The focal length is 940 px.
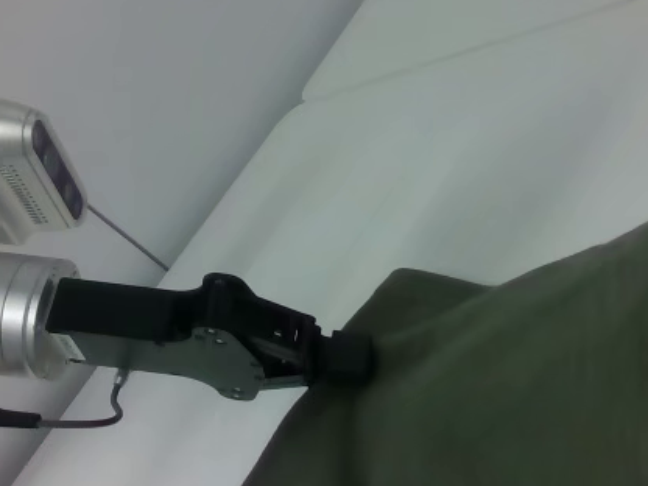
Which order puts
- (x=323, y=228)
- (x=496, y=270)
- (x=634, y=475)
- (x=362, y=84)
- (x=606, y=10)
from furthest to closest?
(x=362, y=84), (x=323, y=228), (x=606, y=10), (x=496, y=270), (x=634, y=475)

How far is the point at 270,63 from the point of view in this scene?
36.97 inches

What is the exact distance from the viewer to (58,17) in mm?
835

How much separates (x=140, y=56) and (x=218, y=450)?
445 millimetres

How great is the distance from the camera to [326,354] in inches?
16.59

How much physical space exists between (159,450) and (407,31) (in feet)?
1.34

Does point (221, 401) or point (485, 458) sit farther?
point (221, 401)

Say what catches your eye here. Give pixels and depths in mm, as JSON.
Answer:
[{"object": "shirt", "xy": [552, 446], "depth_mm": 336}]

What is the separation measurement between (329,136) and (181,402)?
259mm

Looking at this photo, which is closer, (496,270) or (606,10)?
(496,270)

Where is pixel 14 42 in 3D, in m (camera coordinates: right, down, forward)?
(-0.267, -0.173, 0.818)

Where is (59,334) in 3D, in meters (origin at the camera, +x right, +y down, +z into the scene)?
(-0.116, 0.040, 0.413)

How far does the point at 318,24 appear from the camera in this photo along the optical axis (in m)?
0.97

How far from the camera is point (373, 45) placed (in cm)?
84.8

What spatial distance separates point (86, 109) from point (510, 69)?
16.22 inches

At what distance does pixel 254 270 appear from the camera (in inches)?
27.78

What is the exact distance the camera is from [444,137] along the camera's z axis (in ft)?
2.00

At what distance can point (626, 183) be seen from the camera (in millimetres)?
437
